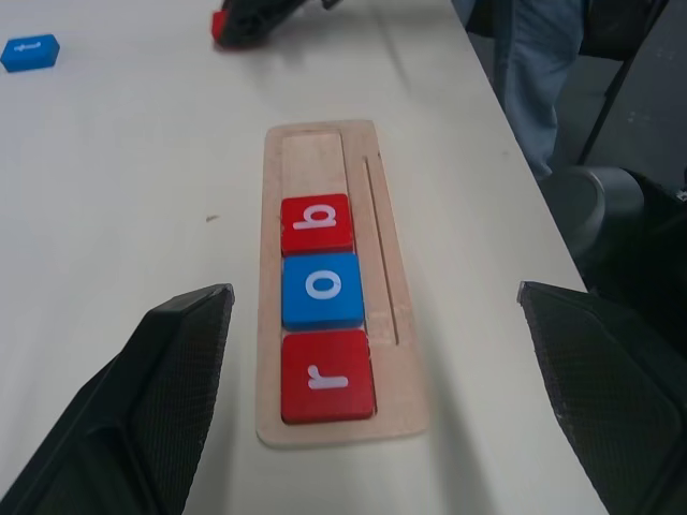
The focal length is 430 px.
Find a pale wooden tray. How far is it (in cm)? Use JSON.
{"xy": [323, 158], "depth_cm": 20.7}
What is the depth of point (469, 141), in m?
0.22
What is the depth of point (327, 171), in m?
0.20
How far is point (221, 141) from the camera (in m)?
0.22
